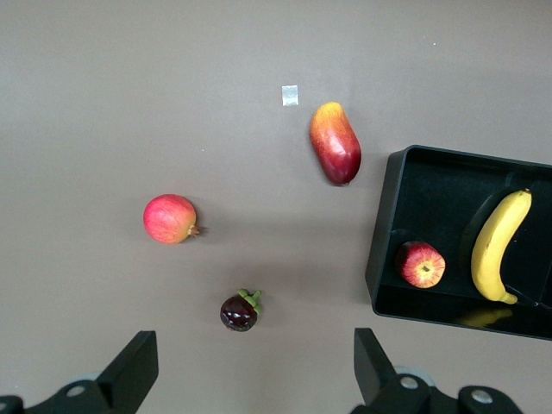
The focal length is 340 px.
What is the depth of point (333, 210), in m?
0.549
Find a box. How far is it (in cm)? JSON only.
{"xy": [440, 193], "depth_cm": 54.0}
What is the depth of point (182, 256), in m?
0.571
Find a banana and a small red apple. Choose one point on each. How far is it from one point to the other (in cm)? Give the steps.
Banana: pixel (498, 228), depth ≈ 51.0 cm
Small red apple: pixel (420, 265), depth ≈ 49.8 cm
Offset in the image plane ≈ 13.8 cm
Depth offset = 51.0 − 49.8 = 1.2 cm
Straight-line distance = √(offset in the image plane² + depth offset²) = √(13.8² + 1.2²) = 13.9 cm
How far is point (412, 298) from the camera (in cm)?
53.4
